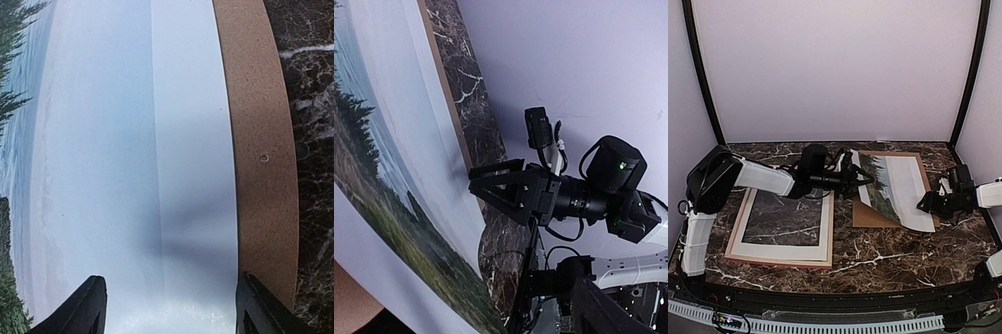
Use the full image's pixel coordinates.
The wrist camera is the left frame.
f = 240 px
The forward distance from the fingertips along the approach axis to the small rivet at 265,157 is 27 mm.
To reach the board strip at 260,139, the hand has to go right.
The left/right gap between the gripper fingers and the small rivet at 265,157 measures 40 mm to the right.
Measured along the approach axis, the fingertips are short of the board strip at 260,139 by 32 mm.
